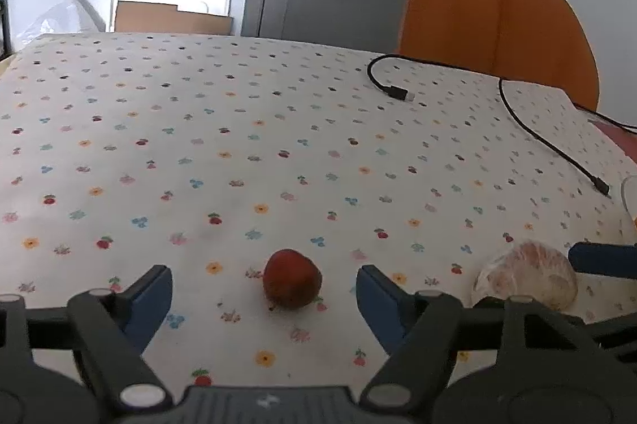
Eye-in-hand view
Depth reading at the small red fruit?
about 164mm
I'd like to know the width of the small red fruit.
about 24mm
